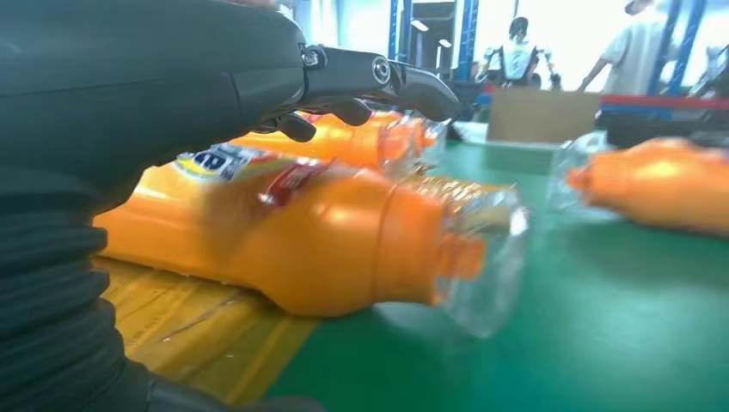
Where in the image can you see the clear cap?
(481, 258)

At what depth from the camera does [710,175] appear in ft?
0.88

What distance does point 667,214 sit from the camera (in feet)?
0.92

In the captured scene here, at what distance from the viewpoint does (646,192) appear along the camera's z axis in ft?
0.93

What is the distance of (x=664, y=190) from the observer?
0.908 feet
